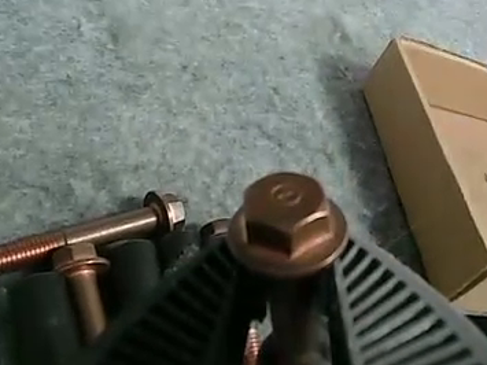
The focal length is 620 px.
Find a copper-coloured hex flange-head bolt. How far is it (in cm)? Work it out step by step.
Location: (287, 232)
Edges: (247, 189), (324, 266)
Size in the image = sqrt((324 - 247)^2 + (266 - 189)^2) = 109 px
Actual size ≈ 2.0 cm
Distance from the camera = focal length * actual size / size in the image = 620 * 2.0 / 109 = 11.4 cm
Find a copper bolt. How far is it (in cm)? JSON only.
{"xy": [162, 212], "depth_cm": 23.9}
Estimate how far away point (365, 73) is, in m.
0.40
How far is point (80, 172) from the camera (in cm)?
24.7
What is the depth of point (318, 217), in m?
0.11
